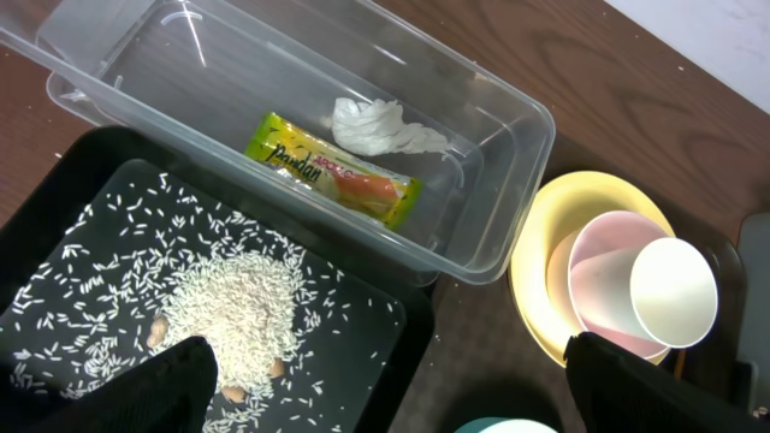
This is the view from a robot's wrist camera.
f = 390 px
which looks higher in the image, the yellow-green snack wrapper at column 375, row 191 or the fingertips The yellow-green snack wrapper at column 375, row 191 is higher in the image.
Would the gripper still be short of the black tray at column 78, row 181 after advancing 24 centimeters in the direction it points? No.
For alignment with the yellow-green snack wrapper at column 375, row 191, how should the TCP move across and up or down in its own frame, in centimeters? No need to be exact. 1 centimeter to the left, then 5 centimeters down.
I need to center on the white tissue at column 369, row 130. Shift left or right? Left.
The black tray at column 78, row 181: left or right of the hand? Left.
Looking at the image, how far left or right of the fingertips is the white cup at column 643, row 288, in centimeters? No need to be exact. 18 centimeters to the right.
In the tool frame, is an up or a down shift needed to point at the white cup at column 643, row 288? Move down.
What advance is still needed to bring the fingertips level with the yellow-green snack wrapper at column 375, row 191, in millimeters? 216 millimeters.
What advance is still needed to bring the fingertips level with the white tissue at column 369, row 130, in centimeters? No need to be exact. 23 centimeters.
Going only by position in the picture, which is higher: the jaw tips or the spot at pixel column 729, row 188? The spot at pixel column 729, row 188 is higher in the picture.
